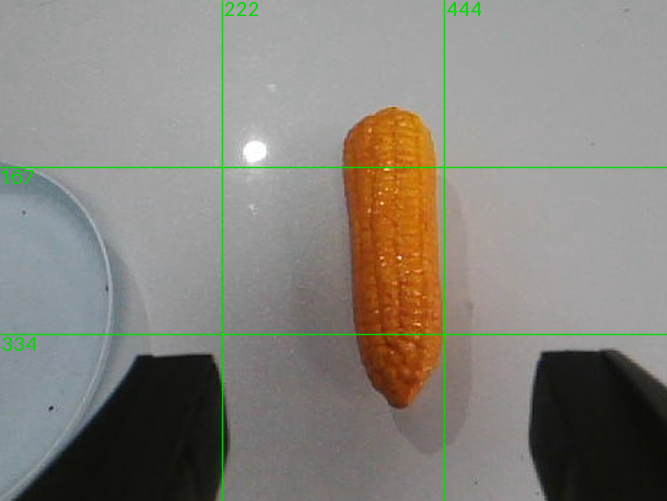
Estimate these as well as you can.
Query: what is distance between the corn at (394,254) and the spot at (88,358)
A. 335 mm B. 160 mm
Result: B
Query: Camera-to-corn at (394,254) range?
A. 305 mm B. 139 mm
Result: A
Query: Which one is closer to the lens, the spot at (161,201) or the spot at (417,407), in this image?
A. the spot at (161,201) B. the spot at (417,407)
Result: B
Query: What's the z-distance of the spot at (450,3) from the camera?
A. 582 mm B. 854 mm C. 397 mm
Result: C
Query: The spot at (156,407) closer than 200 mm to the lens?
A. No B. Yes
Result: B
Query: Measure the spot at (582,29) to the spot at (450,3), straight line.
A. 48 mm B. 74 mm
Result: B
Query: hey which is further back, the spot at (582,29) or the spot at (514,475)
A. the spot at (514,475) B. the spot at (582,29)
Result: B
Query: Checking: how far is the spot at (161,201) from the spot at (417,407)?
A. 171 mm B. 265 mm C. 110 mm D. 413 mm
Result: A
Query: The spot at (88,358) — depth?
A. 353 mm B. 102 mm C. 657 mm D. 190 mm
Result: A
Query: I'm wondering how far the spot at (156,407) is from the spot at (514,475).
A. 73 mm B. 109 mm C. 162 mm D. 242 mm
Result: D
